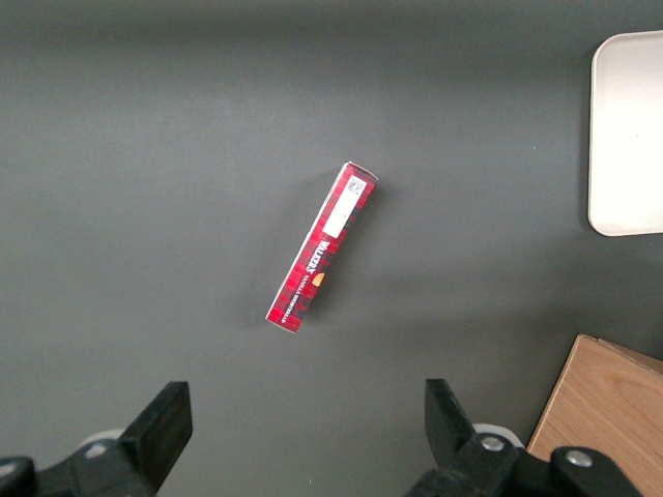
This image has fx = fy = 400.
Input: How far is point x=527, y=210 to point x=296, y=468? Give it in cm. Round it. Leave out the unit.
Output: 51
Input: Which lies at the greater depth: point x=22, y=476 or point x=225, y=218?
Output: point x=225, y=218
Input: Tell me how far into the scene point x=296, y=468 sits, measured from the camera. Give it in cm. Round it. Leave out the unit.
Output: 61
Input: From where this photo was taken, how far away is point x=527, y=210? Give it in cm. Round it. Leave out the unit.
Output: 55
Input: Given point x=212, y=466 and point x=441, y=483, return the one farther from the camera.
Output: point x=212, y=466
